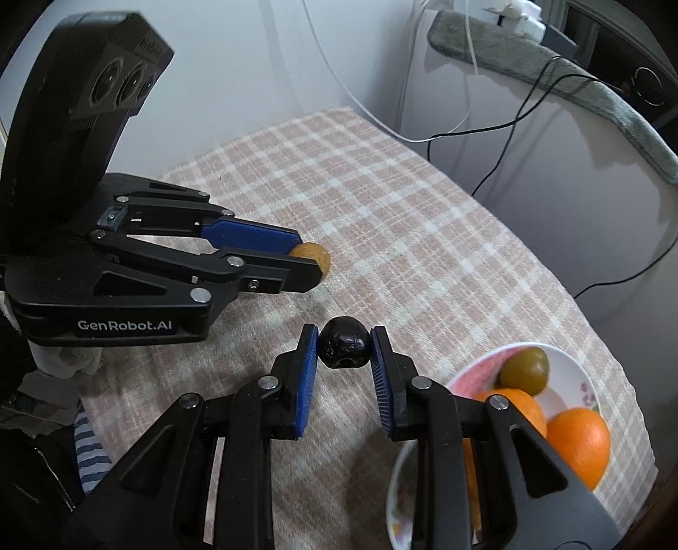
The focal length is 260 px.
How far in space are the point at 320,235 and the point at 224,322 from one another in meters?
0.105

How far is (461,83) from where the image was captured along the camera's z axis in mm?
308

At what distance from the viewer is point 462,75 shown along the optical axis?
0.296 m

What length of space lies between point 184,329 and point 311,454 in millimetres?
114

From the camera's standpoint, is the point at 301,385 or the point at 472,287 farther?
the point at 472,287

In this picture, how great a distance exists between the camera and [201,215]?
0.129 meters

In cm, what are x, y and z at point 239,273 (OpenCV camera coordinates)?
(-4.0, 0.2, 9.7)

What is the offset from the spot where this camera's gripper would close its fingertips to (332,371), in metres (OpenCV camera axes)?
(-0.007, 0.031, 0.030)

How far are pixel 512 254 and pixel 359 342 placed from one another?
0.197 m

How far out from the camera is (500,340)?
0.171 metres

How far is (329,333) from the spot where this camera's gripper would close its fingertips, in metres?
0.020

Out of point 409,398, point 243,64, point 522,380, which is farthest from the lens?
point 243,64

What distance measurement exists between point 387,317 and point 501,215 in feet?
1.122

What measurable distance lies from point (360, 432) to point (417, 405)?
9.0cm

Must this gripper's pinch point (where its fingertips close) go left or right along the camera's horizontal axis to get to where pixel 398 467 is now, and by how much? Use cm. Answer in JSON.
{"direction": "right", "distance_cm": 2.8}

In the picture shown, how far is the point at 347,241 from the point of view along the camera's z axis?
0.714 ft

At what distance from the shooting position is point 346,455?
0.425ft

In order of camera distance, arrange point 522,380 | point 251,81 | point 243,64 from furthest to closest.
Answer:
point 251,81 > point 243,64 > point 522,380

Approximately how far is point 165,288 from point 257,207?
178 mm

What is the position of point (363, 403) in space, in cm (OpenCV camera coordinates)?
(1.4, 8.7, 14.9)

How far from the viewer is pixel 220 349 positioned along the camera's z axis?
16.2 centimetres

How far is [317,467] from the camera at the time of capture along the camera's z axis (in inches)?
4.85

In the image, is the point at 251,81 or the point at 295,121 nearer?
the point at 251,81

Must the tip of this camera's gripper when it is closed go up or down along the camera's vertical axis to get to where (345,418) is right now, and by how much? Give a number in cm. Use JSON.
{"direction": "down", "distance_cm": 5.8}

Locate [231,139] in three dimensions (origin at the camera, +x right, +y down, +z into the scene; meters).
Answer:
(-0.152, -0.176, 0.307)

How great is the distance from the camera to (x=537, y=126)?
24.5cm

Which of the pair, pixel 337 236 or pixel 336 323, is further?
pixel 337 236
